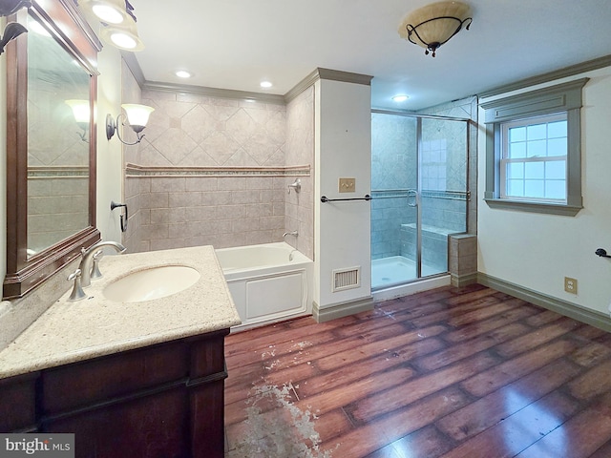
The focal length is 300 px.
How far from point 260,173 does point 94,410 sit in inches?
118

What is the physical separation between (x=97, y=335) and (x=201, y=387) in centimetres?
33

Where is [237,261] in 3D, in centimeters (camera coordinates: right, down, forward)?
(-78, 38, 342)

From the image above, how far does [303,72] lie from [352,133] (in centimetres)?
72

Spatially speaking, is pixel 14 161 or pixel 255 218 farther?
pixel 255 218

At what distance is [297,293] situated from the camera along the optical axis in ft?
9.64

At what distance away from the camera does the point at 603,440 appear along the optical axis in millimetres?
1499

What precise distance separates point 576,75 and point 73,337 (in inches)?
157

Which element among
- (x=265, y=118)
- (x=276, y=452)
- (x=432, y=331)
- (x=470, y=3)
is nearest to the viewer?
(x=276, y=452)

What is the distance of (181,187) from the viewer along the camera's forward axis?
3.22 meters

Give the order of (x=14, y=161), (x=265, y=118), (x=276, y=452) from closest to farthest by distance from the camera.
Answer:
(x=14, y=161)
(x=276, y=452)
(x=265, y=118)

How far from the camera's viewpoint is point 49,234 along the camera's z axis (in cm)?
111

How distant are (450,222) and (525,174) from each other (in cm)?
100

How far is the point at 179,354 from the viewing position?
0.89 meters

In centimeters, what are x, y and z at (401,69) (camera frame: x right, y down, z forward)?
(88, -146, 273)

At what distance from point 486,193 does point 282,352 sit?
9.73 feet

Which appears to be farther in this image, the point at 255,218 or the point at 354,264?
the point at 255,218

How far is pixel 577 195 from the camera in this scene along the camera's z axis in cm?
275

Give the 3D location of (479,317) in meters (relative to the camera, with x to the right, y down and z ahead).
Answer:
(1.68, 0.85, 2.88)

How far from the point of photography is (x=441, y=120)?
3898 mm

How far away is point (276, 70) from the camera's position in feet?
8.89

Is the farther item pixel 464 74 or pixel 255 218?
pixel 255 218

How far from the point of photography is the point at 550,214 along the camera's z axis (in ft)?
9.76
